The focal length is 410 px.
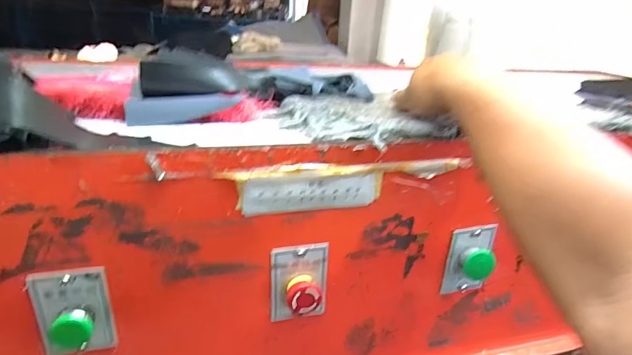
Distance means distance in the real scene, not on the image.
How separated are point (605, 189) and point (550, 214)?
3.2 centimetres

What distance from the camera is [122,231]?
0.36m

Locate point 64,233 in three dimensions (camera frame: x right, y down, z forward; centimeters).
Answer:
(-21.4, 4.8, 35.0)

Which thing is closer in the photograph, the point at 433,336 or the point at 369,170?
the point at 369,170

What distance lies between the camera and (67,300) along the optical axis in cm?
37.1

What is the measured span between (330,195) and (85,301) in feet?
0.81

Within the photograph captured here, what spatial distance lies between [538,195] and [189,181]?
0.898 ft

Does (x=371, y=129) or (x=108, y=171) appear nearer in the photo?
(x=108, y=171)

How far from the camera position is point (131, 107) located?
0.42m

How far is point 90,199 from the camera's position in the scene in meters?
0.34

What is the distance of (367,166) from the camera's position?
0.41m

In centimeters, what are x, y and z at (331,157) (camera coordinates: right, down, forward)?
(1.4, -1.9, 39.3)

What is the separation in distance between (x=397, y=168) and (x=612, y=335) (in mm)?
240

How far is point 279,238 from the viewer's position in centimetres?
41.2

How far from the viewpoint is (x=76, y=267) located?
0.37 meters

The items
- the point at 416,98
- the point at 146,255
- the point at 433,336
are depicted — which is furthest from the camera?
the point at 433,336

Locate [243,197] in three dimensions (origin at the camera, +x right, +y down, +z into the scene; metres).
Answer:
(-0.068, 0.019, 0.384)

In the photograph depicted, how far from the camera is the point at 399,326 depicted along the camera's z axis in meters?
0.51

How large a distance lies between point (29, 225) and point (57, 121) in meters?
0.10

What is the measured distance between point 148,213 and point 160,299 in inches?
4.00

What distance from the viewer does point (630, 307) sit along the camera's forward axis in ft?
0.65

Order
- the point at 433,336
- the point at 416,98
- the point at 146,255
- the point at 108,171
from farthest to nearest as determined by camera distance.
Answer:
the point at 433,336
the point at 416,98
the point at 146,255
the point at 108,171

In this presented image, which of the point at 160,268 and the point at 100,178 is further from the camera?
the point at 160,268
